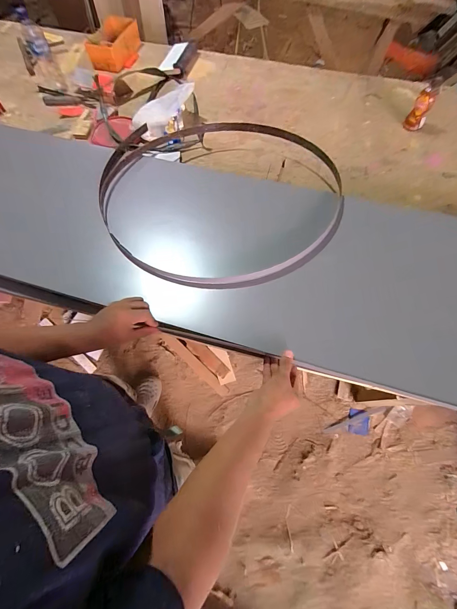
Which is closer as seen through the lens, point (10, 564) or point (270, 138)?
point (10, 564)

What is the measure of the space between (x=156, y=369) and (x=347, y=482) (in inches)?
41.96

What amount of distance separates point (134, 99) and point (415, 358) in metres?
1.294

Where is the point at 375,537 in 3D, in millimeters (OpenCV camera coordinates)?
(625, 991, 1166)

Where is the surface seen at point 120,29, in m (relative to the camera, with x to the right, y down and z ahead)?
(-0.477, -1.208, 1.204)

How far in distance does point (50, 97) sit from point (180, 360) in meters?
1.267

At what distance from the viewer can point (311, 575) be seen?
3.700 feet

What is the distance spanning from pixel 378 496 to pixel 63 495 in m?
1.459

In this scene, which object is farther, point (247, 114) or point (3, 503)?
point (247, 114)

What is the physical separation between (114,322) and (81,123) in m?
0.905

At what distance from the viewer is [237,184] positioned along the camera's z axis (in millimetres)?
789

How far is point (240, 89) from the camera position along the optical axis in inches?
44.01

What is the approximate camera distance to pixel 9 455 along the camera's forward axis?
0.714 feet

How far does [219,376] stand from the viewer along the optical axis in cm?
141.3

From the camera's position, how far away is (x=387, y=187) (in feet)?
2.830

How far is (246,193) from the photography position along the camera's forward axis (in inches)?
30.77

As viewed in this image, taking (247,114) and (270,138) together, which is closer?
(270,138)

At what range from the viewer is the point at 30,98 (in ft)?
3.610

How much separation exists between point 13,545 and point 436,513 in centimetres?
167.2

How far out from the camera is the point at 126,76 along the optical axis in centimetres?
108.7

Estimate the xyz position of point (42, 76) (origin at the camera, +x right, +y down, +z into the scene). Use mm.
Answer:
(-763, -935, 1121)

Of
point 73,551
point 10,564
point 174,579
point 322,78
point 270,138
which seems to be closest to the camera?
point 10,564

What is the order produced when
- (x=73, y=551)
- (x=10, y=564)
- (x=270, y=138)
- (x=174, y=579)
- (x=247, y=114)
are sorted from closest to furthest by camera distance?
(x=10, y=564) < (x=73, y=551) < (x=174, y=579) < (x=270, y=138) < (x=247, y=114)
